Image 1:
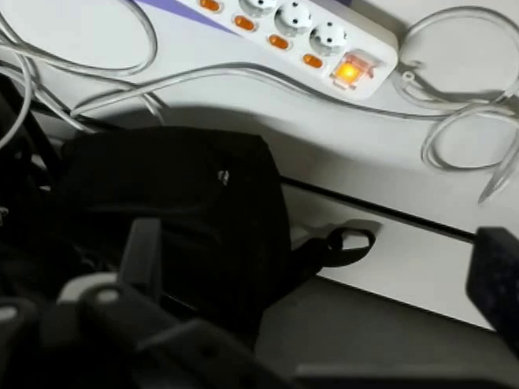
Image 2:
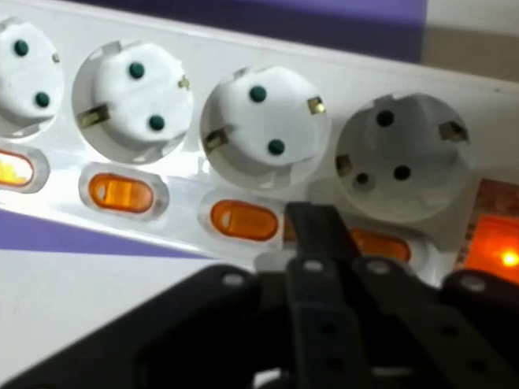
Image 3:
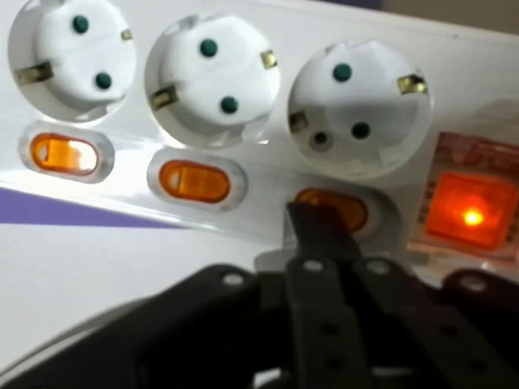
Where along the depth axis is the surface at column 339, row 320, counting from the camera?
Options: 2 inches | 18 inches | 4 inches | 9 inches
4 inches
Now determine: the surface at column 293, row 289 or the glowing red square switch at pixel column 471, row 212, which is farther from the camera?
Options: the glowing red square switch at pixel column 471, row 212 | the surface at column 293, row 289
the glowing red square switch at pixel column 471, row 212
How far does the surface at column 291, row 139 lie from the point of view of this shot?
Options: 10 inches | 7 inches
7 inches
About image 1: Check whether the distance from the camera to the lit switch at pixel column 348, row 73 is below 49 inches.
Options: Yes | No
Yes
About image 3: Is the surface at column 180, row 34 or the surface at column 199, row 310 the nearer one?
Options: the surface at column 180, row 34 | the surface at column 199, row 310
the surface at column 199, row 310
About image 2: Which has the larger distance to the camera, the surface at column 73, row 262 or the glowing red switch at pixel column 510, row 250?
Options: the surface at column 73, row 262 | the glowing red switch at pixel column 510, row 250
the surface at column 73, row 262
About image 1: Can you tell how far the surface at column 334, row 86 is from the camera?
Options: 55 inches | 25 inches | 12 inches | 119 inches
25 inches
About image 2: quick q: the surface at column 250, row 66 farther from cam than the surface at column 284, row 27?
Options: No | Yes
No
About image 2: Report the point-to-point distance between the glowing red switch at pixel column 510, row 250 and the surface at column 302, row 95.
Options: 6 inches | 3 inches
3 inches
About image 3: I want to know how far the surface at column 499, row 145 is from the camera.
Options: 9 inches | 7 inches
7 inches
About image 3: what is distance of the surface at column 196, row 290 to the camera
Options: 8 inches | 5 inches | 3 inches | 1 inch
5 inches
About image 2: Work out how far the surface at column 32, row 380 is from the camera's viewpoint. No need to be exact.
4 inches
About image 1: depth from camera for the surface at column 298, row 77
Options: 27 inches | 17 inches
27 inches
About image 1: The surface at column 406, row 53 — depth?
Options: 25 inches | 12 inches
25 inches
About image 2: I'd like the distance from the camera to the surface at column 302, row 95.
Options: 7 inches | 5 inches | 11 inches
7 inches
